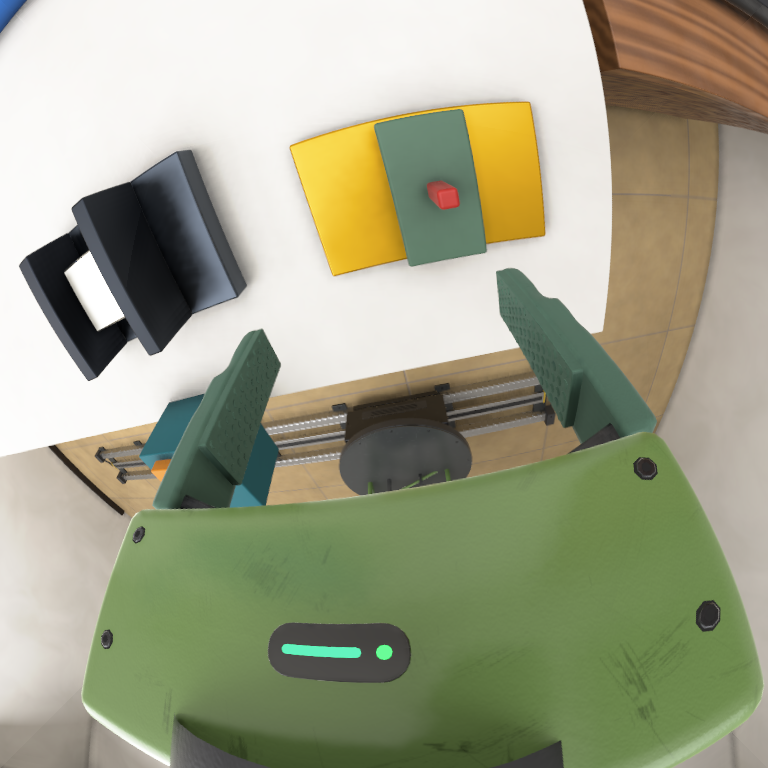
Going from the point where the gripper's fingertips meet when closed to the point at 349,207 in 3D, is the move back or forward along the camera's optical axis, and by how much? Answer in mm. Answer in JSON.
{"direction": "forward", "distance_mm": 56}

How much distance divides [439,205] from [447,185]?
0.047 ft

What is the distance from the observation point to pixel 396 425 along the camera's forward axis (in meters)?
1.054

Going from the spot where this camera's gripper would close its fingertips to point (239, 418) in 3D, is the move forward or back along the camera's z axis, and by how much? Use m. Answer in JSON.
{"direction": "back", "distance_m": 0.030}

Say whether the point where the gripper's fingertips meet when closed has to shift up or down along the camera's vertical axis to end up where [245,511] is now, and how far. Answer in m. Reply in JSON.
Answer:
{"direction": "down", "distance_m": 0.051}

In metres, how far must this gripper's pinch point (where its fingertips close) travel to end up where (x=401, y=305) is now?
0.122

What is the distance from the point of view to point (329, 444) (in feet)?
4.908

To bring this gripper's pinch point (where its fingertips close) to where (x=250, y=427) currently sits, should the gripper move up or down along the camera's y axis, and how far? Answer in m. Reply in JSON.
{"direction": "down", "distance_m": 0.044}

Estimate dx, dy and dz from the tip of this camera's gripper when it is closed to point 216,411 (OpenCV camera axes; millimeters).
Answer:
(-54, 37, -41)

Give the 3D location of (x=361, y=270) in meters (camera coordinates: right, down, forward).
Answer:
(-0.017, -0.085, 0.241)

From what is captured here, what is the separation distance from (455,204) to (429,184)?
0.032m

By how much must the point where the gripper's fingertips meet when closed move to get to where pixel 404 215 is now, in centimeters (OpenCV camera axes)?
(1.3, -6.8, 3.2)

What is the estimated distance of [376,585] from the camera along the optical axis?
0.127 ft

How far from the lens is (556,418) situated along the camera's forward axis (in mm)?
1421

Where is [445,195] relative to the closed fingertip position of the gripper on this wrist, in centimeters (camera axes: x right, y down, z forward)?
(3.0, -5.7, -0.9)

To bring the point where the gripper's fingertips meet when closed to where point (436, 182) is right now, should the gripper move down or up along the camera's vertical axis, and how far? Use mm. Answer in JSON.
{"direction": "up", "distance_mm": 79}

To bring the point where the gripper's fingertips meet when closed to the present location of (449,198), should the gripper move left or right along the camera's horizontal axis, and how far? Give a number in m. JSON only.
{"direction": "right", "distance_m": 0.032}

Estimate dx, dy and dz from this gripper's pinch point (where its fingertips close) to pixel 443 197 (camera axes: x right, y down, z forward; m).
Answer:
(0.029, -0.056, -0.009)

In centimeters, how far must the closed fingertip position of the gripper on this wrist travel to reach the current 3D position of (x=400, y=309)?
12.4
